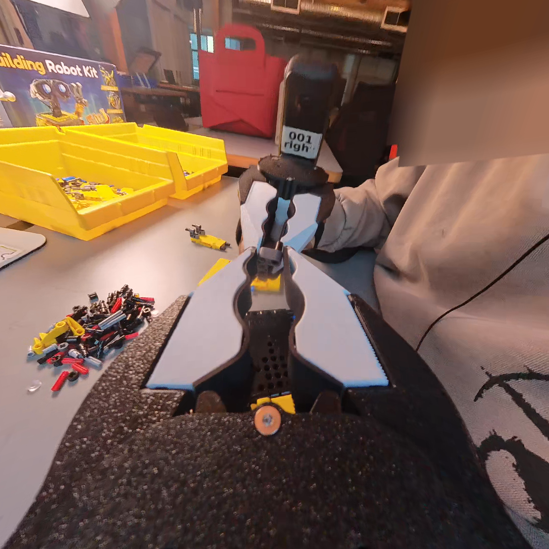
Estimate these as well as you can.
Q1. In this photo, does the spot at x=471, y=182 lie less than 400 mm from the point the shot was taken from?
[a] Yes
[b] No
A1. [a]

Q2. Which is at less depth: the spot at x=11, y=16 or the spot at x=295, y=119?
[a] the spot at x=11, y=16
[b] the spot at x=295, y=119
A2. [b]

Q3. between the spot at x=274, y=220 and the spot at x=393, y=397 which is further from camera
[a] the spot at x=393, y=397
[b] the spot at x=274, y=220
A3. [b]

